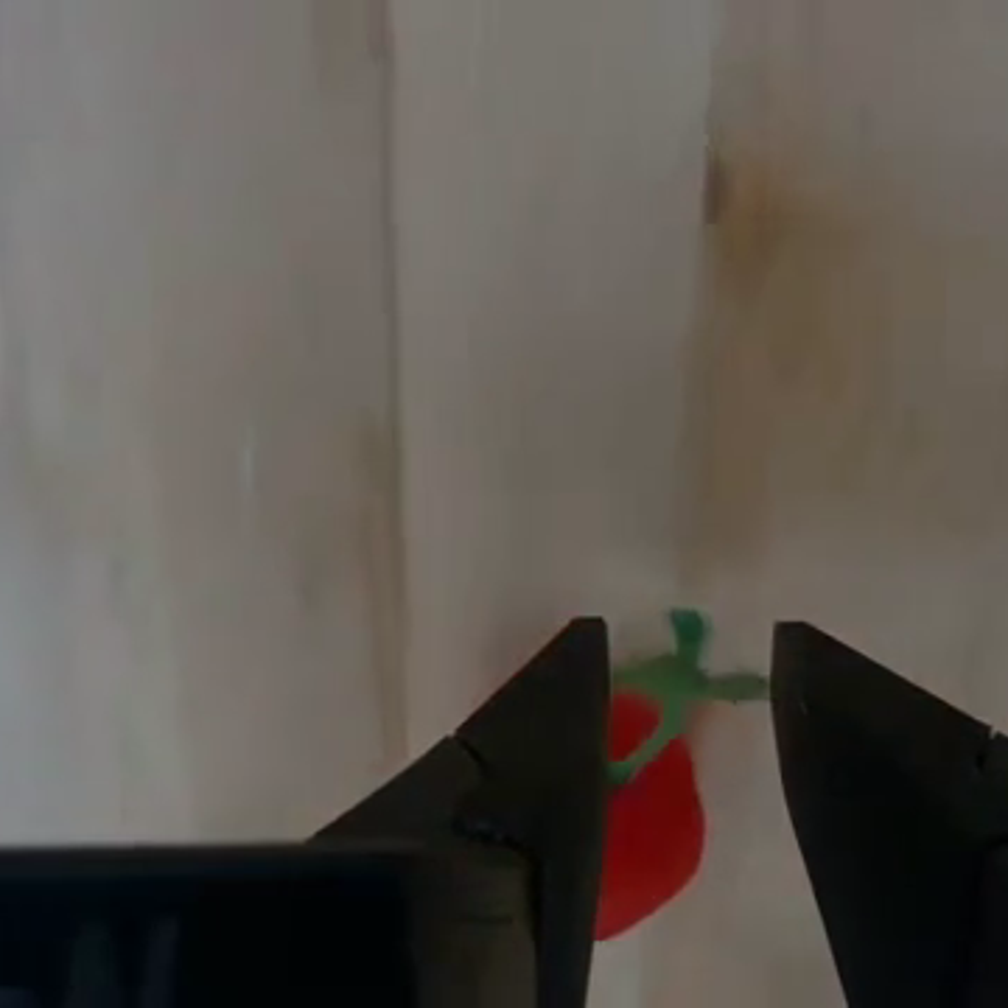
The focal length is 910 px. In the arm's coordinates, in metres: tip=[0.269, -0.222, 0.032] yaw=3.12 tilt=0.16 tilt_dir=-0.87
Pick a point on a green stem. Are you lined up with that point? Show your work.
Green stem: pixel (693, 673)
Going straight down, the gripper lands at: (697, 571)
Offset right in the image ≈ -0.001 m
Offset up in the image ≈ -0.019 m
Image right, in the arm's axes = (cos(yaw), sin(yaw)) = (cos(3.12), sin(3.12)) = (-1.000, 0.022)
Image up, in the arm's axes = (-sin(yaw), cos(yaw)) = (-0.022, -1.000)
Move = offset right · image right + offset up · image up = -0.001 · (-1.000, 0.022) + (-0.019) · (-0.022, -1.000) = (0.001, 0.019) m
New position = tip + move = (0.269, -0.222) + (0.001, 0.019) = (0.270, -0.203) m
Length of the move = √(0.001² + 0.019²) = 0.019 m
Lined up (within 0.02 m)? 0.019 < 0.02, so yes
